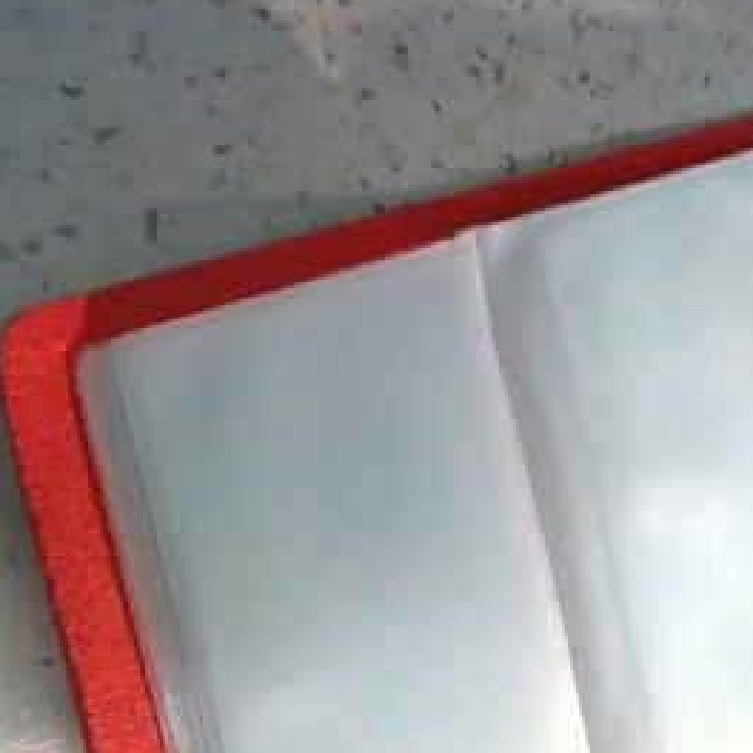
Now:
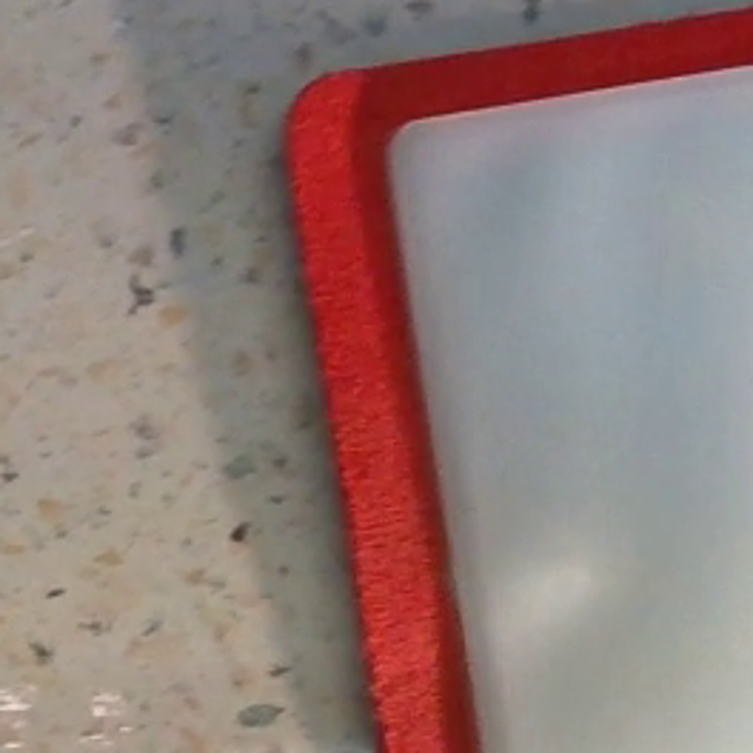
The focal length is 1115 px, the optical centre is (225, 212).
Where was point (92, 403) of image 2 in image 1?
out of view
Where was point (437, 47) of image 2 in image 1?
[81, 260]
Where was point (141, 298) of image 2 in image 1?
out of view
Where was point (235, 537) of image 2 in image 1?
out of view
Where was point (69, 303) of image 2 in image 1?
out of view
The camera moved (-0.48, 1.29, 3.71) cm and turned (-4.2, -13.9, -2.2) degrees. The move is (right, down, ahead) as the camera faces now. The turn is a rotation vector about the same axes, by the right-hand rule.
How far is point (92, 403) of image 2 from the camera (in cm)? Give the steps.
Match in image 1: out of view, so can't triangulate
Estimated depth: about 11.8 cm
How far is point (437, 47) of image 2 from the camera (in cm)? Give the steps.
Match in image 1: (81, 260)
Lens distortion: small
Without the rotation = (81, 260) rotated by (4.2, 13.9, 2.2) degrees = (353, 177)
Shift in y = 177 - 47 = 130 px
Pixels from centre = 177 - 212 = -35 px
Depth = (focal length * move down - pixels from centre * move ahead) / shift = (1115 * 1.29 - (-35) * 3.71) / 130 = (1438.35 - (-129.85)) / 130 = 1568.2 / 130 = 12.1 cm
